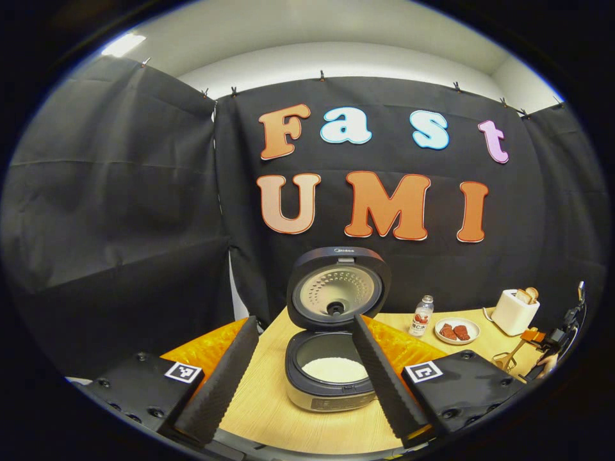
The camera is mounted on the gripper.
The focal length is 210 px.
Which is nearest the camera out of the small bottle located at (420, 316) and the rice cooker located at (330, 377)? rice cooker
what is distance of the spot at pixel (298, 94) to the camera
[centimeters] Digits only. 84.5
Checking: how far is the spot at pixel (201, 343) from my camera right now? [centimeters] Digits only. 9.5
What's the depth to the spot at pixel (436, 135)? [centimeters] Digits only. 69.8
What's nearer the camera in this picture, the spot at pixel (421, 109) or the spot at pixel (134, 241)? spot at pixel (134, 241)
